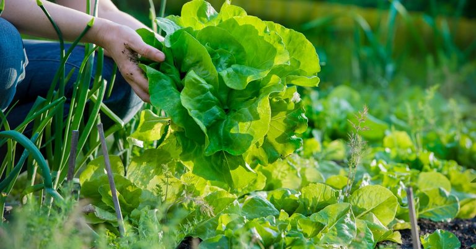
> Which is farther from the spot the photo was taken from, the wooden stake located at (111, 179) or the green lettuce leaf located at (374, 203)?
the green lettuce leaf
